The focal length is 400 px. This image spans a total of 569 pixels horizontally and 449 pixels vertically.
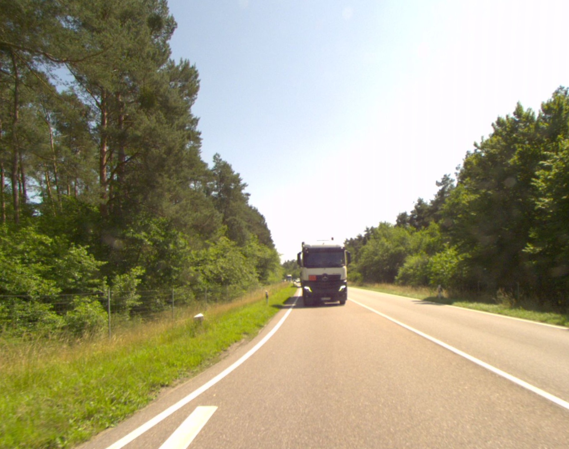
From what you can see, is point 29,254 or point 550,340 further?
point 29,254

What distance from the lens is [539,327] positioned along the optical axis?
426 inches

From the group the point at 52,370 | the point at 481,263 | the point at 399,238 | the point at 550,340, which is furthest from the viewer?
the point at 399,238

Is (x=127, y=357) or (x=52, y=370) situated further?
(x=127, y=357)

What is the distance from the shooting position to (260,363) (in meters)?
7.67

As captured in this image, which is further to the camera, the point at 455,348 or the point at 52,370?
the point at 455,348

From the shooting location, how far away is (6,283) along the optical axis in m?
14.5

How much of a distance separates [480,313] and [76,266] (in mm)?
16889

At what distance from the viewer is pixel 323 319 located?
50.1ft

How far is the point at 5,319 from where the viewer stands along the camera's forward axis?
13223mm

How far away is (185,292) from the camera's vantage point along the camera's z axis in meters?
27.1

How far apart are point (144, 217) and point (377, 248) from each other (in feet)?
162

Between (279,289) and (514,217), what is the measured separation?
2511 centimetres

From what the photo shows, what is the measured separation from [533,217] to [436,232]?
24818mm

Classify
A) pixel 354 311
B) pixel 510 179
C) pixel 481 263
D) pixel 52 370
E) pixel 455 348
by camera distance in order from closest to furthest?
1. pixel 52 370
2. pixel 455 348
3. pixel 354 311
4. pixel 510 179
5. pixel 481 263

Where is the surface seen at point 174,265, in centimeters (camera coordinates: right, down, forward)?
(-617, 244, 2299)

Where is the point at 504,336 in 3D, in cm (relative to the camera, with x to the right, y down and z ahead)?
(582, 292, 971)

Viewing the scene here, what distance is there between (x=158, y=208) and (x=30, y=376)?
16.4 meters

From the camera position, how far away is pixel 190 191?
1186 inches

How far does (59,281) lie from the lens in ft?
55.1

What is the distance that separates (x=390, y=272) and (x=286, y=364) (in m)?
55.3

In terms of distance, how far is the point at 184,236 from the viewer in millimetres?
23937

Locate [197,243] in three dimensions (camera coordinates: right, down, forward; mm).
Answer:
(-5728, 1372, 27265)
